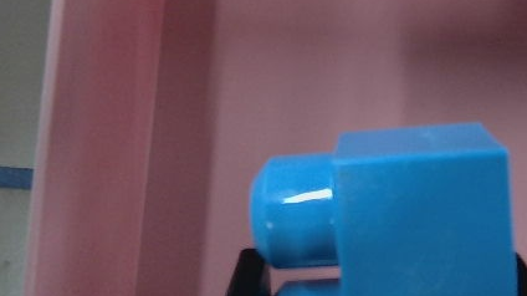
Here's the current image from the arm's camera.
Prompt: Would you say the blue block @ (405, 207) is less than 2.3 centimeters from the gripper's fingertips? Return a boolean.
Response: False

